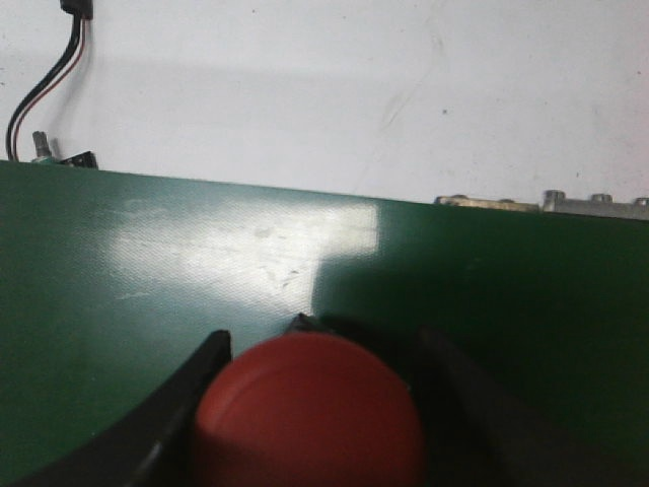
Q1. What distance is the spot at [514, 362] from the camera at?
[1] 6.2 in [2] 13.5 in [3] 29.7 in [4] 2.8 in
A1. [1]

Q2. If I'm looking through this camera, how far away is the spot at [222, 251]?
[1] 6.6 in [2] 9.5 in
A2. [1]

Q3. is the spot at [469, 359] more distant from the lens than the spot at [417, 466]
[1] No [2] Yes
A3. [2]

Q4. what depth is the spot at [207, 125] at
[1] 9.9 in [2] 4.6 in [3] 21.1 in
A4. [1]

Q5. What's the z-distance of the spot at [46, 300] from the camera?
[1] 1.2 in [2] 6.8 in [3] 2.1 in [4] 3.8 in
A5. [2]

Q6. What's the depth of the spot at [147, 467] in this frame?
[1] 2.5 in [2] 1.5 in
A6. [1]

